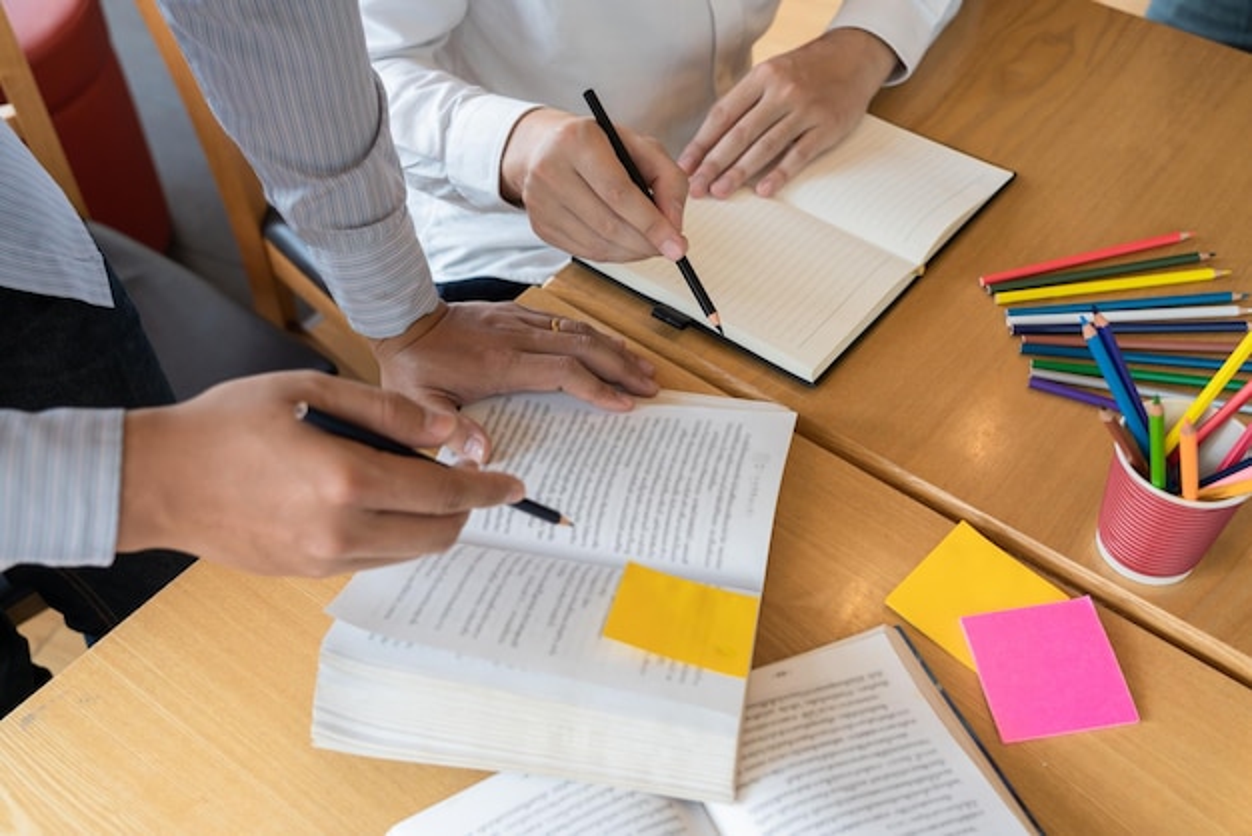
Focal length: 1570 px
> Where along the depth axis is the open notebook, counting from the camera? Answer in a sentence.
It's roughly 113.4cm from the lens.
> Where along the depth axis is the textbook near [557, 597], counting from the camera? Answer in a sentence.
It's roughly 90.3cm from the lens.
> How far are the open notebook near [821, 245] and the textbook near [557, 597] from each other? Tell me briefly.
Best guess: 37.2cm.
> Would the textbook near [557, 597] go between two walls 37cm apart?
Yes.
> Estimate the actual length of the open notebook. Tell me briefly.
25.8cm, roughly.
